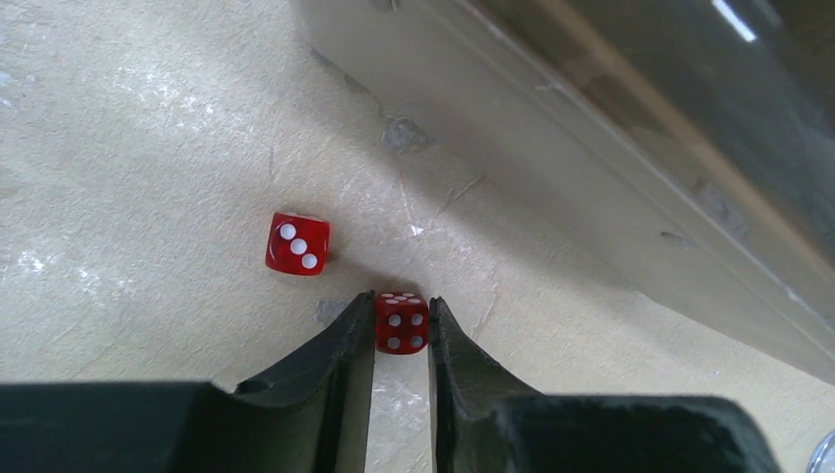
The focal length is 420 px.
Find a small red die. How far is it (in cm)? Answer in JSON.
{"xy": [299, 232], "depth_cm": 12.6}
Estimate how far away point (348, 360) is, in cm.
9.2
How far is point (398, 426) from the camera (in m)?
0.162
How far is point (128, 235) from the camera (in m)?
0.128
